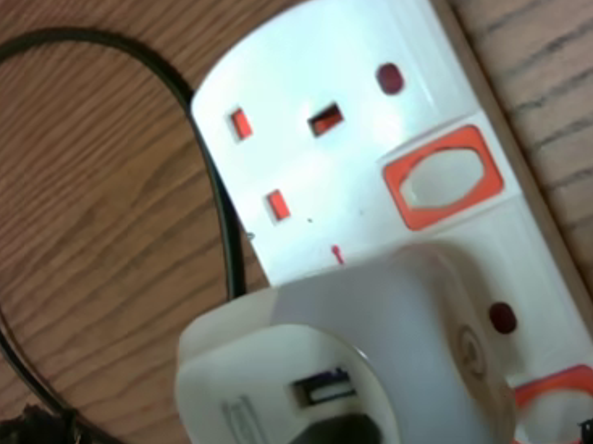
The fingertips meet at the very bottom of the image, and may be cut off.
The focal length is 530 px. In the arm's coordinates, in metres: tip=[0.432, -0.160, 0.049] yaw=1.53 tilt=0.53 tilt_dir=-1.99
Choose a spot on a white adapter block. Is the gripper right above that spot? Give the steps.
White adapter block: at (367, 362)
Where the gripper would land: (328, 440)
Offset right in the picture ≈ 0.007 m
Offset up in the picture ≈ 0.018 m
Picture right, in the arm's axes = (cos(yaw), sin(yaw)) = (cos(1.53), sin(1.53)) = (0.041, 0.999)
Picture up, in the arm's axes = (-sin(yaw), cos(yaw)) = (-0.999, 0.041)
Move = offset right · picture right + offset up · picture up = 0.007 · (0.041, 0.999) + 0.018 · (-0.999, 0.041) = (-0.018, 0.008) m
Goal = tip + move = (0.432, -0.160) + (-0.018, 0.008) = (0.414, -0.152) m
Distance to move = √((-0.018)² + 0.008²) = 0.01970 m
Lined up (within 0.02 m)? 0.01970 < 0.02, so yes
